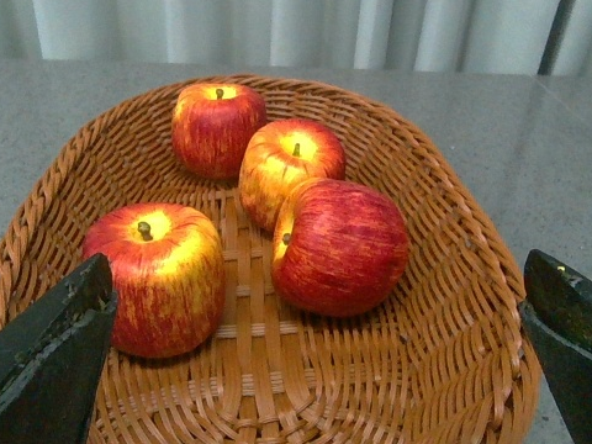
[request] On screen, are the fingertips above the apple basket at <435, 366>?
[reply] yes
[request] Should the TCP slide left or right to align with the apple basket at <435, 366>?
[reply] right
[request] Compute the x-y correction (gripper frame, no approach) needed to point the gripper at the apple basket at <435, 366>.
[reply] right 6.9cm and down 12.4cm
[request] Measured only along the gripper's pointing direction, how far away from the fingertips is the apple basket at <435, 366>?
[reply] 6.7cm
